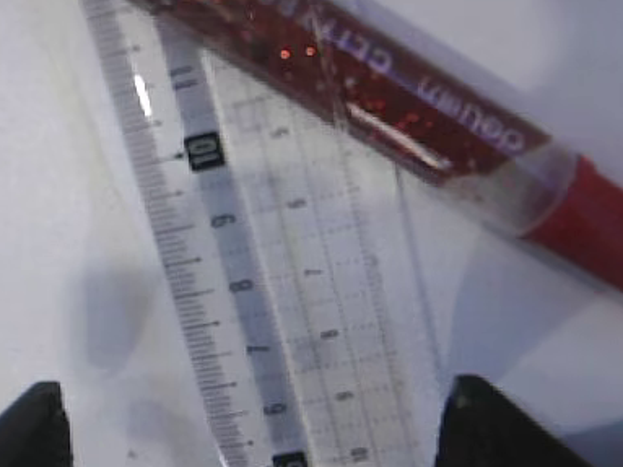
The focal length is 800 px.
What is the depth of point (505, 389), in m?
0.129
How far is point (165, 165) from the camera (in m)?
0.109
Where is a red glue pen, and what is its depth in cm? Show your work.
Position in the image: (535, 191)
Edges: (383, 153), (436, 67)
Size in the image = sqrt((436 - 383)^2 + (153 - 67)^2) = 101 px
True size ≈ 1.4 cm
Depth = focal length * true size / size in the image = 800 * 1.4 / 101 = 11.1 cm
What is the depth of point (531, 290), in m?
0.124
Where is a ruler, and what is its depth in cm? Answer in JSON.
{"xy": [275, 215], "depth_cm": 11.1}
